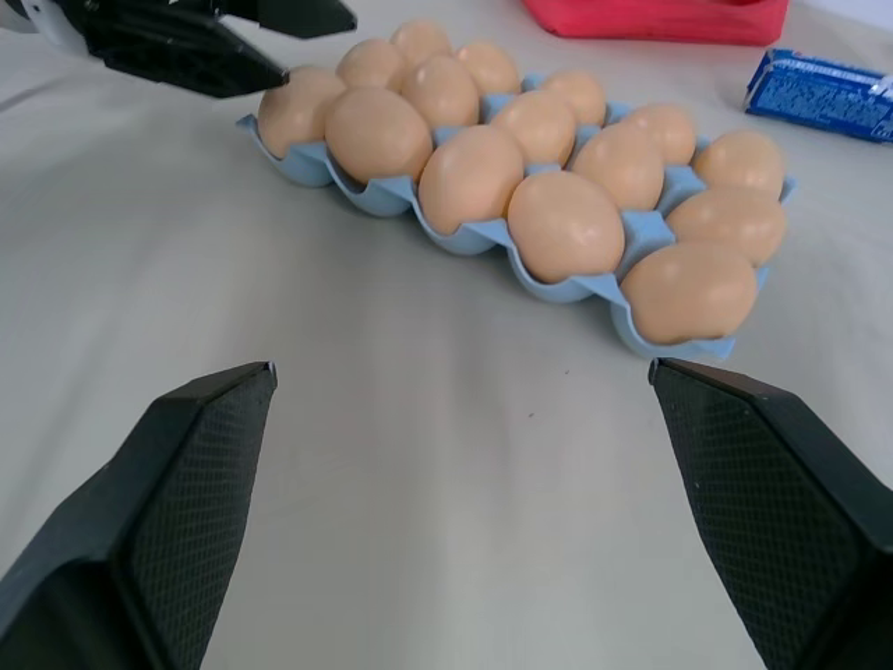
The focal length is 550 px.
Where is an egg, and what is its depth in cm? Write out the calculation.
Pixel: (565, 226)
Endpoints: (511, 235), (619, 213)
Span in the image = sqrt((619 - 511)**2 + (235 - 213)**2) = 110 px
Actual span ~ 4.4 cm
Distance = focal length * actual span / span in the image = 550 * 4.4 / 110 = 22.0 cm
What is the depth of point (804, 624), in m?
0.062
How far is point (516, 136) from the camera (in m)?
0.251
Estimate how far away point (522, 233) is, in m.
0.214
